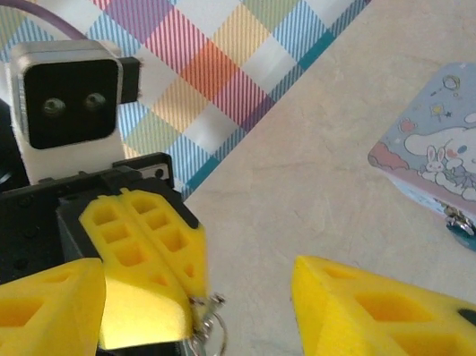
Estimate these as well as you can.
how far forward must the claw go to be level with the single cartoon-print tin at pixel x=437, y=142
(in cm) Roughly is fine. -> 21
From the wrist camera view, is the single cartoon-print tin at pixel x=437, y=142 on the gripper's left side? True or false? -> False
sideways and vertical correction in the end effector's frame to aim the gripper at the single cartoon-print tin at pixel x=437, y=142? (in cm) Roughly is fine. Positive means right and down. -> [21, 6]
